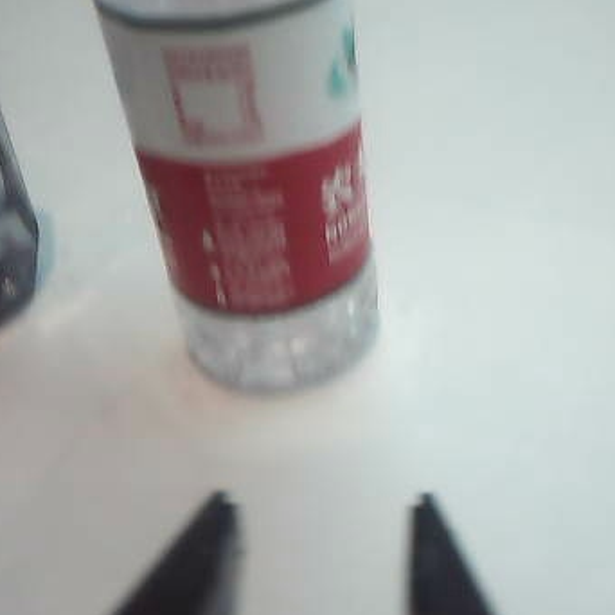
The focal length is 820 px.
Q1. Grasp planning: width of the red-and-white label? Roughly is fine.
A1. 56 mm

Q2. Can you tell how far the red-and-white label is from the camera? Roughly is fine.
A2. 187 mm

